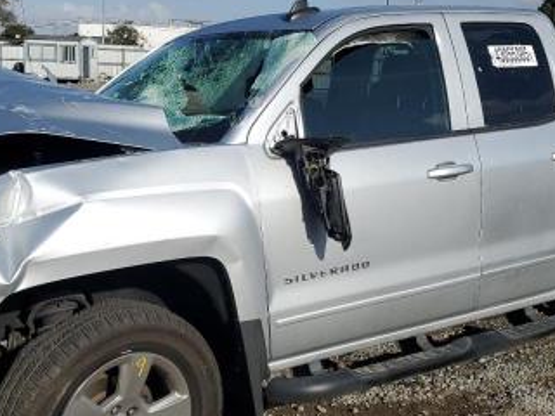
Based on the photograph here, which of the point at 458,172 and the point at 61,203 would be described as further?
the point at 458,172

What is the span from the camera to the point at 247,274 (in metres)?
3.60

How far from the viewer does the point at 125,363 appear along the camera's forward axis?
331 centimetres

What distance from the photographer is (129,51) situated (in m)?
53.1

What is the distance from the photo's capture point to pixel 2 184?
310 centimetres

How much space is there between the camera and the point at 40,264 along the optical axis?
10.3 ft

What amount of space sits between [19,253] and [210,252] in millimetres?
737

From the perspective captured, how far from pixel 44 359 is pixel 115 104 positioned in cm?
107

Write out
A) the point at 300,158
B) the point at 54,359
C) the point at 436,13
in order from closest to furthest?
the point at 54,359, the point at 300,158, the point at 436,13

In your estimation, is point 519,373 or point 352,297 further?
point 519,373

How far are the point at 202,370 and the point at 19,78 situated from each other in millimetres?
1524

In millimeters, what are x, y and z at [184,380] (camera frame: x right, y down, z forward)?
(-354, 658, 3462)

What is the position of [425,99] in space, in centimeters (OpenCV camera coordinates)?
(70, -51, 436)

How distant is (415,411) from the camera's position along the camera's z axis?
4.54 metres

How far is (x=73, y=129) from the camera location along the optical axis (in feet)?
11.0

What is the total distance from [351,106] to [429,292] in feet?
3.03

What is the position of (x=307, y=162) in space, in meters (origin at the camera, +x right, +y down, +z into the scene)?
(0.12, -0.18, 3.67)

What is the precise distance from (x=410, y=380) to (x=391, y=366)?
848 millimetres

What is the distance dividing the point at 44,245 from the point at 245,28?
182 centimetres

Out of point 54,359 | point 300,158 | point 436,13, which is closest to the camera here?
point 54,359

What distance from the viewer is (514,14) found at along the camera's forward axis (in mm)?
4874

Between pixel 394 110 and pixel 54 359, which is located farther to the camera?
pixel 394 110

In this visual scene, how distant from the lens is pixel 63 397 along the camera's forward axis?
314cm
